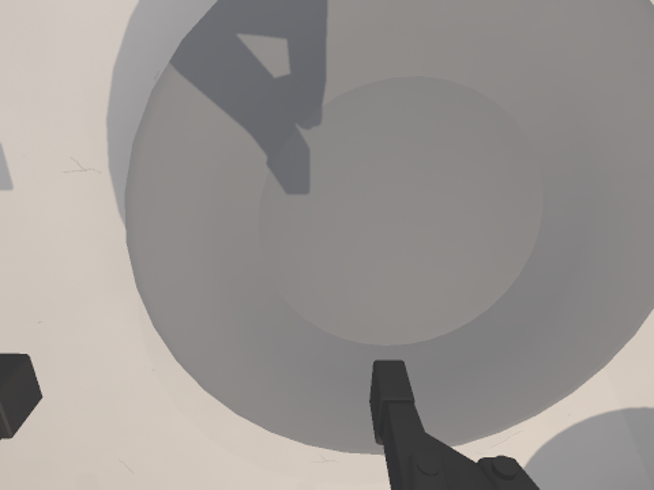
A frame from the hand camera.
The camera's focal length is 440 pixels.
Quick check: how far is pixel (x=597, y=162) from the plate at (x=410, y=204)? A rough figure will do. About 6 centimetres
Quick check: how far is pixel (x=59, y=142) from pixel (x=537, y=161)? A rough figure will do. About 17 centimetres
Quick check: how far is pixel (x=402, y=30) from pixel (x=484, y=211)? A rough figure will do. About 7 centimetres
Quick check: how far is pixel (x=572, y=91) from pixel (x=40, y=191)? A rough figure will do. About 18 centimetres
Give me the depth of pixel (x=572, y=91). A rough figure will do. About 14 centimetres
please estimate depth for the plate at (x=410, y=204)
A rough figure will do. About 16 centimetres
